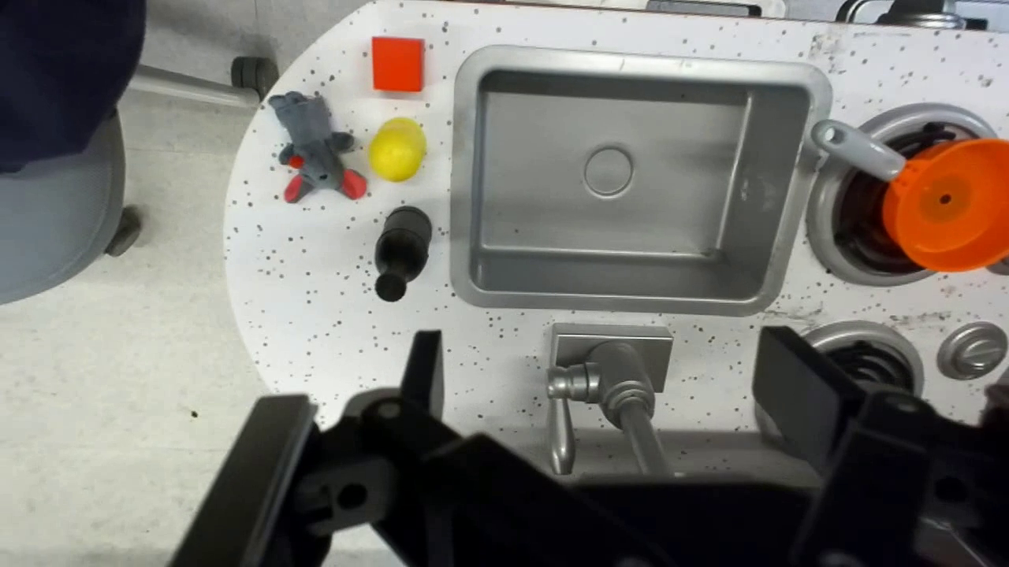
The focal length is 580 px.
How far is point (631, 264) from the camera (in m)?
0.482
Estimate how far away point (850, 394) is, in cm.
12.4
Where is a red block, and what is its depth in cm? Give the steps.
Position in the image: (396, 63)
Opposite edges: (398, 38), (398, 92)
Span in the image = 92 - 38 = 54 px
Physical span ~ 3.0 cm
Depth = focal length * physical span / span in the image = 580 * 3.0 / 54 = 32.2 cm
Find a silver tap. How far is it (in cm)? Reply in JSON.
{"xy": [622, 378], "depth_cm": 39.3}
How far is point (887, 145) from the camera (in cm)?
38.7
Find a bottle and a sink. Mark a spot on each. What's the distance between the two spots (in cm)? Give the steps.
Bottle: pixel (404, 250), depth ~ 33.7 cm
Sink: pixel (464, 180), depth ~ 39.5 cm
Offset in the image plane ~ 6.0 cm
Depth offset = 39.5 - 33.7 = 5.8 cm
Straight-line distance = sqrt(offset in the image plane**2 + depth offset**2) = sqrt(6.0**2 + 5.8**2) = 8.3 cm
